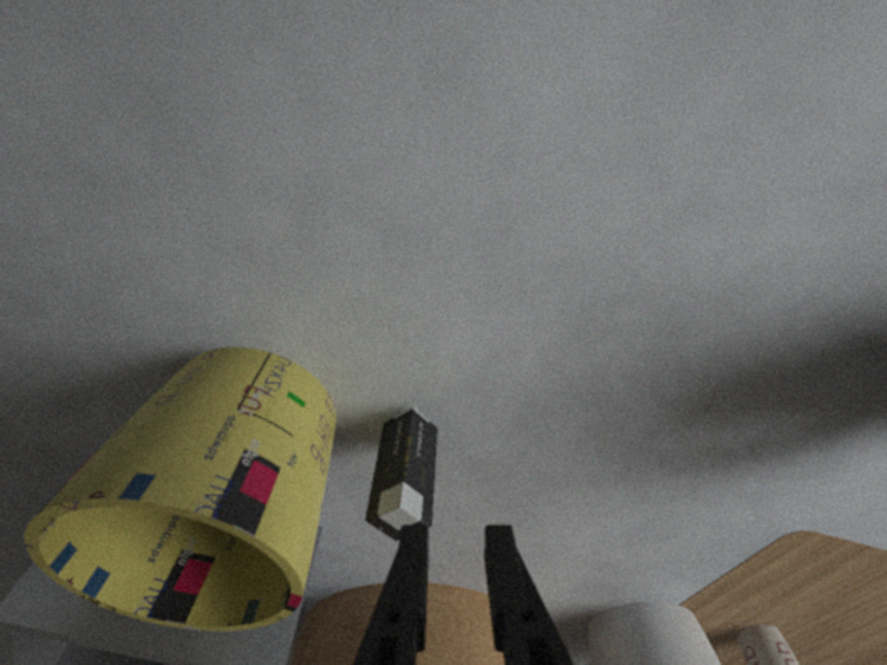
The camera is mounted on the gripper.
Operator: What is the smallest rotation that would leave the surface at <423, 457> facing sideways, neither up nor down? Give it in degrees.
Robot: About 0 degrees
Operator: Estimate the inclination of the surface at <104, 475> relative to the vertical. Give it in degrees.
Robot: About 3 degrees
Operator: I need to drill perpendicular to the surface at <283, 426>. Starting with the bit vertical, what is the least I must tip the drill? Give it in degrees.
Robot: About 85 degrees
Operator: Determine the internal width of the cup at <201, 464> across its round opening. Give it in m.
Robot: About 0.078 meters
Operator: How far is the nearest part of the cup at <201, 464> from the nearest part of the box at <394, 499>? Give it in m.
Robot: About 0.017 meters
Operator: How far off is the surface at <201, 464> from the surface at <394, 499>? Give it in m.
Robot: About 0.067 meters
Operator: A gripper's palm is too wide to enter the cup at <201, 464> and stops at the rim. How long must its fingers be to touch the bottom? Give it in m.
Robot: About 0.073 meters
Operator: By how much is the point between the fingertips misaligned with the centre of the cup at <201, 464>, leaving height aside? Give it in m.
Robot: About 0.104 meters
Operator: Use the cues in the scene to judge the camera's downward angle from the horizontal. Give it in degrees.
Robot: About 54 degrees
